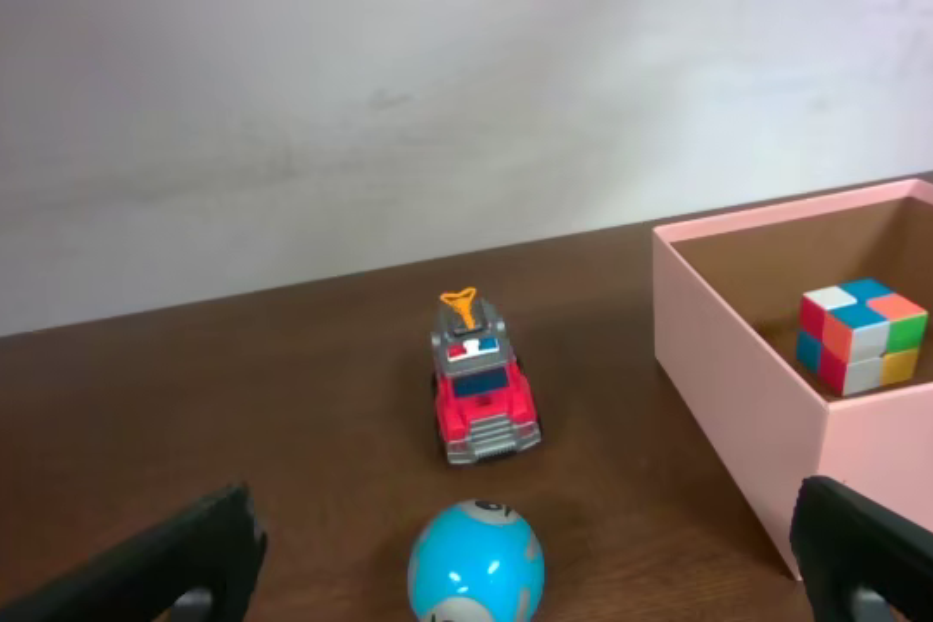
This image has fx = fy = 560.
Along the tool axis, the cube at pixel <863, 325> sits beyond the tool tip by 8.7 in.
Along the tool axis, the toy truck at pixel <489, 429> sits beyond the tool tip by 7.6 in.
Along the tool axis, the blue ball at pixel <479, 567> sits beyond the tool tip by 3.4 in.
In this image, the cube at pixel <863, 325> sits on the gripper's right.
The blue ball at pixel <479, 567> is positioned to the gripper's left.
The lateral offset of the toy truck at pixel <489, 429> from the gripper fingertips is 0.9 in left.
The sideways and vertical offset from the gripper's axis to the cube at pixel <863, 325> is 7.7 in right and 3.1 in down.
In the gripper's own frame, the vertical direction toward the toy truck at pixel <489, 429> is down.
